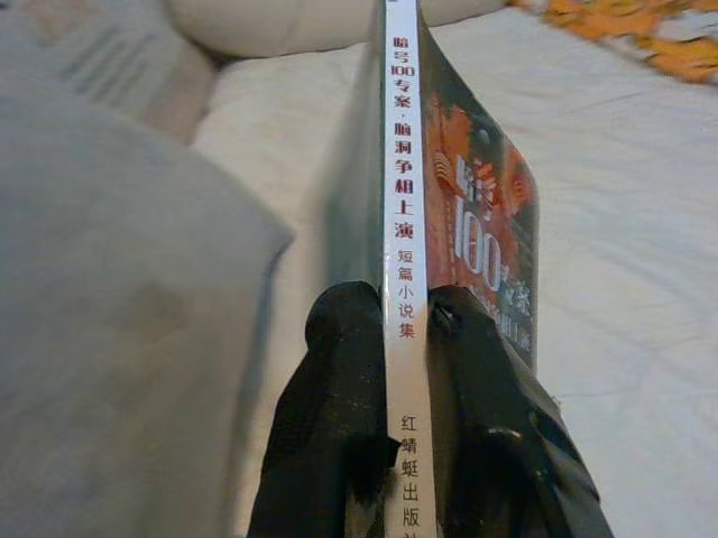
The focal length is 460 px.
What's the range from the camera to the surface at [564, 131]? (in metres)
0.585 m.
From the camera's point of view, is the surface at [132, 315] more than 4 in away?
Yes.
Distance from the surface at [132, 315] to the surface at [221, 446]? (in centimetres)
8.4 cm.
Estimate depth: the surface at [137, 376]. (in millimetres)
213 mm.
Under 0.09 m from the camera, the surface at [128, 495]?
No.
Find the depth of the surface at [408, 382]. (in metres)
0.085 m.
